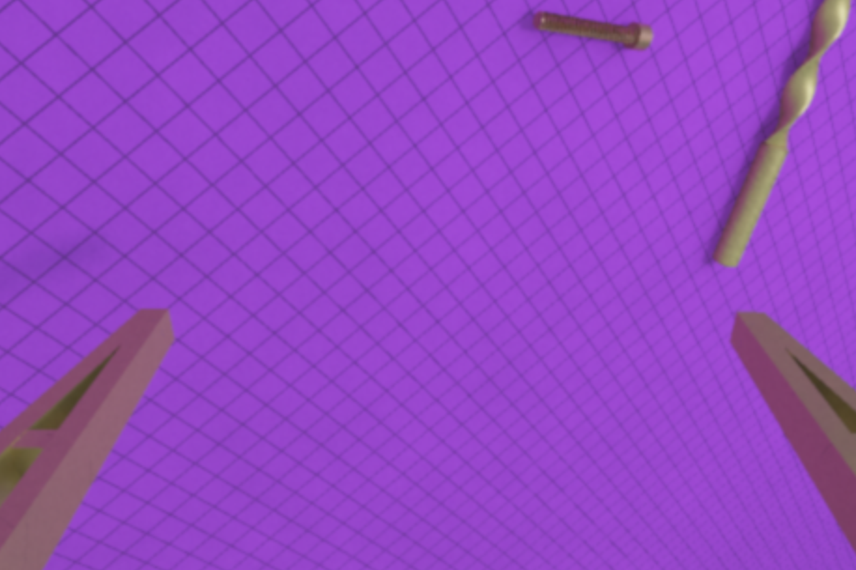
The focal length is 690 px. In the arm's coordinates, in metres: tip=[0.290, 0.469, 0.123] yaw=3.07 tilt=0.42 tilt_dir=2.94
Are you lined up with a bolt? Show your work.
Bolt: at (597, 28)
Going straight down, the gripper lands at: (283, 97)
Offset right in the image ≈ 0.103 m
Offset up in the image ≈ 0.012 m
Image right, in the arm's axes = (cos(yaw), sin(yaw)) = (cos(3.07), sin(3.07)) = (-0.997, 0.072)
Image up, in the arm's axes = (-sin(yaw), cos(yaw)) = (-0.072, -0.997)
Move = offset right × image right + offset up × image up = 0.103 × (-0.997, 0.072) + 0.012 × (-0.072, -0.997) = (-0.104, -0.005) m
New position = tip + move = (0.290, 0.469) + (-0.104, -0.005) = (0.186, 0.464) m
Distance to move = √((-0.104)² + (-0.005)²) = 0.104 m
Lined up (within 0.02 m)? 0.104 ≥ 0.02, so no
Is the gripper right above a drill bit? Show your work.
Drill bit: at (789, 111)
Going straight down, the gripper lands at: (283, 97)
Offset right in the image ≈ 0.203 m
Offset up in the image ≈ -0.029 m
Image right, in the arm's axes = (cos(yaw), sin(yaw)) = (cos(3.07), sin(3.07)) = (-0.997, 0.072)
Image up, in the arm's axes = (-sin(yaw), cos(yaw)) = (-0.072, -0.997)
Move = offset right × image right + offset up × image up = 0.203 × (-0.997, 0.072) + (-0.029) × (-0.072, -0.997) = (-0.200, 0.044) m
New position = tip + move = (0.290, 0.469) + (-0.200, 0.044) = (0.090, 0.513) m
Distance to move = √((-0.200)² + 0.044²) = 0.205 m
Lined up (within 0.02 m)? 0.205 ≥ 0.02, so no
